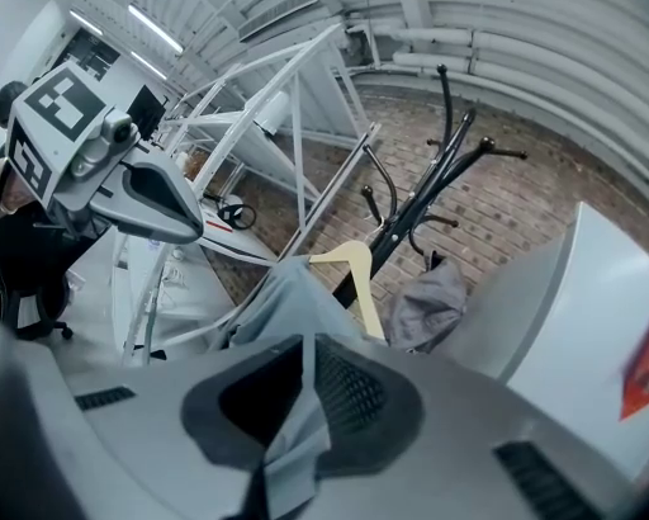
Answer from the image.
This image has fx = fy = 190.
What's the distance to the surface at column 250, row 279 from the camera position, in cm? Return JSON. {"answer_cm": 119.3}
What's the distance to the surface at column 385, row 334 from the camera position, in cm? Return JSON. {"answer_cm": 32.9}
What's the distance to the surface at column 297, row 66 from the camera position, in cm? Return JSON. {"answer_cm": 45.0}
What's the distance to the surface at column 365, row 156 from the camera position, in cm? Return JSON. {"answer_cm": 103.9}
